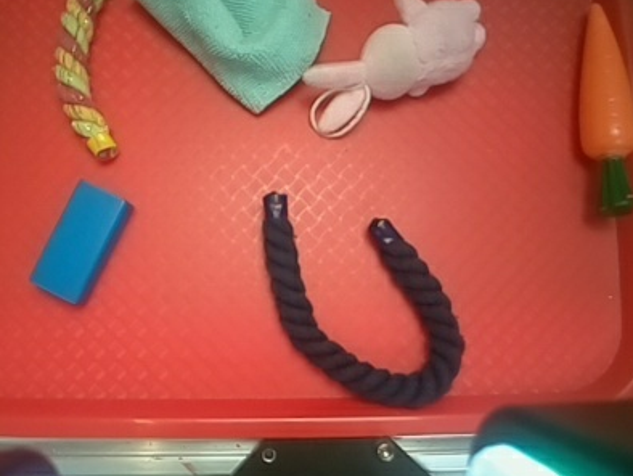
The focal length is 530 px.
The block at (84, 242) — depth?
[A] 26.7 cm
[B] 12.3 cm
[C] 5.6 cm
[A] 26.7 cm

Tell me the distance from the camera to pixel (179, 187).
[A] 57.6 cm
[B] 29.2 cm
[C] 81.0 cm
[D] 41.0 cm
[B] 29.2 cm

How much distance separates the camera from pixel (21, 283)?
[A] 27.5 cm
[B] 52.5 cm
[A] 27.5 cm

What distance is pixel (219, 180) from the camera at?
[A] 63.6 cm
[B] 29.4 cm
[C] 137.5 cm
[B] 29.4 cm

Give me the range from the camera to pixel (359, 283).
[A] 15.4 cm
[B] 55.1 cm
[C] 104.2 cm
[D] 29.1 cm
[D] 29.1 cm

Please report the distance between the lens and pixel (217, 441).
[A] 26.7 cm
[B] 72.3 cm
[C] 43.9 cm
[A] 26.7 cm

I want to know how far pixel (21, 283) is from pixel (217, 441).
[A] 13.7 cm
[B] 26.7 cm
[A] 13.7 cm

Estimate how far from the lens pixel (148, 82) is.
[A] 30.0 cm
[B] 49.1 cm
[A] 30.0 cm

